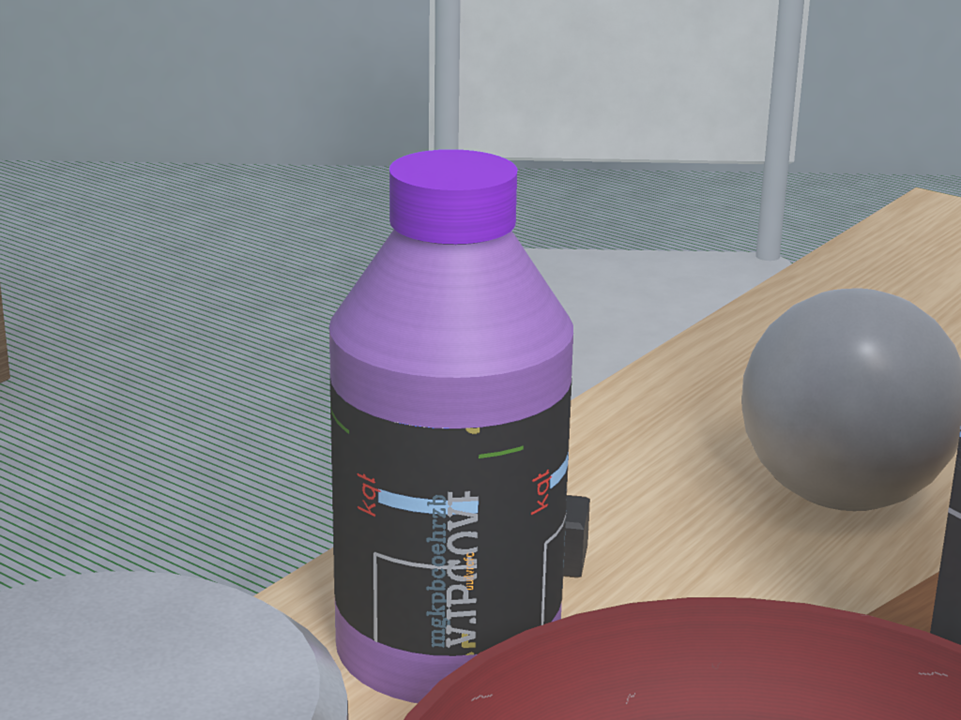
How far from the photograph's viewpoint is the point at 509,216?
0.405 meters

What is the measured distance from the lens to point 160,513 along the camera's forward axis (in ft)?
7.866

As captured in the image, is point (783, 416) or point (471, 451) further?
point (783, 416)

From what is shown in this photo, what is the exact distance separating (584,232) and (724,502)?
291.5 cm

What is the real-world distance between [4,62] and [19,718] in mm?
3623

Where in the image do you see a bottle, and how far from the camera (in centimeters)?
(447, 431), 40.3 centimeters

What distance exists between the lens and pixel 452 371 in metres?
0.398

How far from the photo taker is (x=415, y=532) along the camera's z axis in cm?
41.6

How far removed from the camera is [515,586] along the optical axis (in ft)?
1.400

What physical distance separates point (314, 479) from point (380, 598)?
2.079m

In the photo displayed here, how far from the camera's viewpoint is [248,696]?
0.829ft

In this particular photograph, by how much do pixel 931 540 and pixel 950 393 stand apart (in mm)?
46

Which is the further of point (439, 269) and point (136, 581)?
point (439, 269)

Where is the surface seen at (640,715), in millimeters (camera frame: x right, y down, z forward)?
(36, 81, 397)

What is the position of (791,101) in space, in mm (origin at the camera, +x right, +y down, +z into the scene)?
(351, -291, 1964)

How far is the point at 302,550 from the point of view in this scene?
2314 mm

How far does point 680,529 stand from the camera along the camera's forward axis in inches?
20.36

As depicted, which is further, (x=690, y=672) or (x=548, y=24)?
(x=548, y=24)
